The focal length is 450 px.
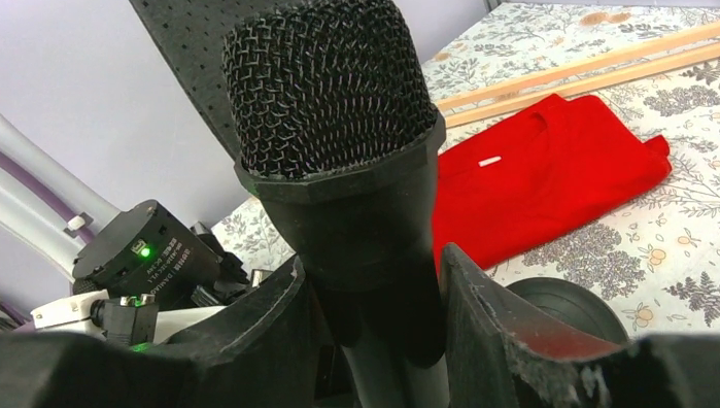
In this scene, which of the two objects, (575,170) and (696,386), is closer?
(696,386)

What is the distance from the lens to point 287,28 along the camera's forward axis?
3.47 inches

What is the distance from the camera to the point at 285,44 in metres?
0.088

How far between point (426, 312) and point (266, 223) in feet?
1.948

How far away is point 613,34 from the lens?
2.003 feet

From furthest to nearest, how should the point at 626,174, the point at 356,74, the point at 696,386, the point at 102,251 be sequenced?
the point at 626,174 > the point at 102,251 > the point at 356,74 > the point at 696,386

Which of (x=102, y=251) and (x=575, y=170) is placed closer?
(x=102, y=251)

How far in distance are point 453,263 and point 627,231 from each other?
0.345 meters

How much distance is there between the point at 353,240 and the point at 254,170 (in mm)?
26

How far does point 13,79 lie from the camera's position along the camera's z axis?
0.600 meters

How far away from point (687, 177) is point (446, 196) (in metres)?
0.236

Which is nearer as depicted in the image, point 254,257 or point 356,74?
point 356,74

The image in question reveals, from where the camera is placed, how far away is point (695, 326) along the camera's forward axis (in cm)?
31.0

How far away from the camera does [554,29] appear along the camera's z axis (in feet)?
2.283

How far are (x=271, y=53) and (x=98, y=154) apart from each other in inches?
27.48

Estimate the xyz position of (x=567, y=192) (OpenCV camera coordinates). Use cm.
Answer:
(19.9, -1.1, 41.8)

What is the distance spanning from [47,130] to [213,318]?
69.4cm

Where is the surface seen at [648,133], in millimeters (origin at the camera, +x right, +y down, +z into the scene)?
(309, -76, 456)

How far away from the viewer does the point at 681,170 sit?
1.330ft

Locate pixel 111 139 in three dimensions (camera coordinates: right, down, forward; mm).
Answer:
(-369, -96, 680)

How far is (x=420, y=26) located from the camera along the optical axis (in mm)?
847

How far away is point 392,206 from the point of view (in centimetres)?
9.4

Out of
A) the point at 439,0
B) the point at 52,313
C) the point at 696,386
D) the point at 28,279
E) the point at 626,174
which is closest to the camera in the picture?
the point at 696,386
